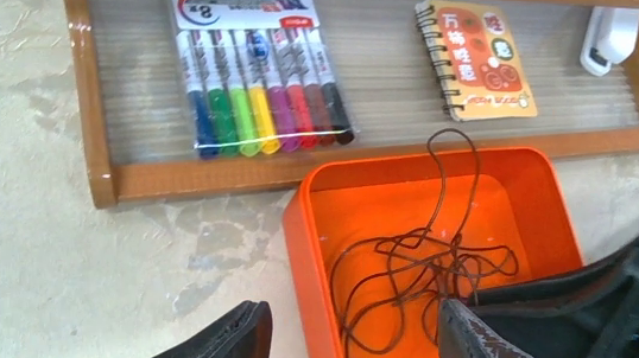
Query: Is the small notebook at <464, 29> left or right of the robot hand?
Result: Right
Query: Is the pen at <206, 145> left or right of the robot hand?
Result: Left
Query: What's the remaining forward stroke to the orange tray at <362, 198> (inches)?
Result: About 7.0 in
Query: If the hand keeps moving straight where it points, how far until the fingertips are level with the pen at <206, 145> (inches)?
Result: About 6.0 in
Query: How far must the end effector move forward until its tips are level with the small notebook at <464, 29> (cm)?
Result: About 31.1 cm
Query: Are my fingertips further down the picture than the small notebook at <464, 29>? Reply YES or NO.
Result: YES
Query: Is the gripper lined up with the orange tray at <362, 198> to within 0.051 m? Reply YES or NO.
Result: NO
